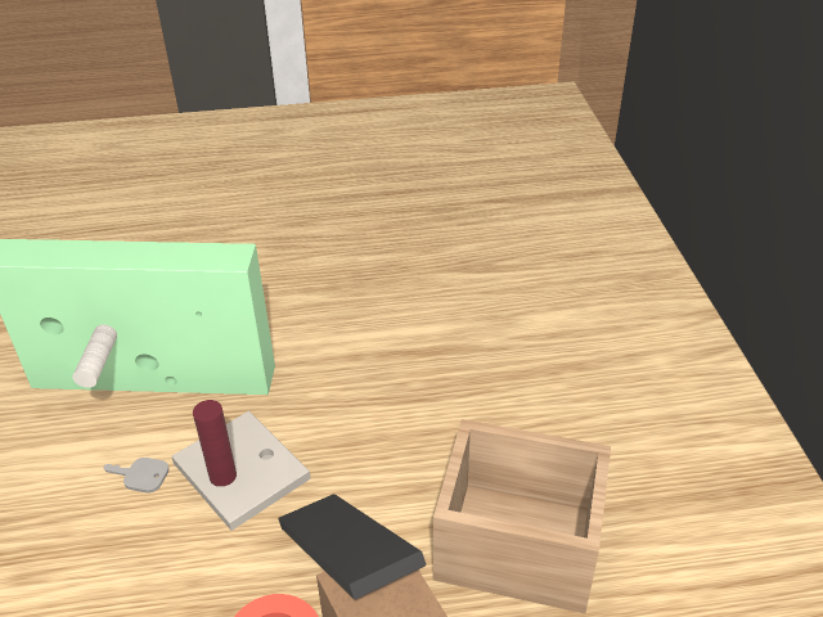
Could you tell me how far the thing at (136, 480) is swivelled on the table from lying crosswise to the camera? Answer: 13°.
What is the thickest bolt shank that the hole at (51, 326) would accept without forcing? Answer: 17 millimeters.
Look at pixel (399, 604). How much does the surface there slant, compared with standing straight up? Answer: 90°.
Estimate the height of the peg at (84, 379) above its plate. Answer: 48 millimeters.
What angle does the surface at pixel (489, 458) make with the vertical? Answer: 0°.
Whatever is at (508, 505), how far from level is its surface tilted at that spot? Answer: 0°.
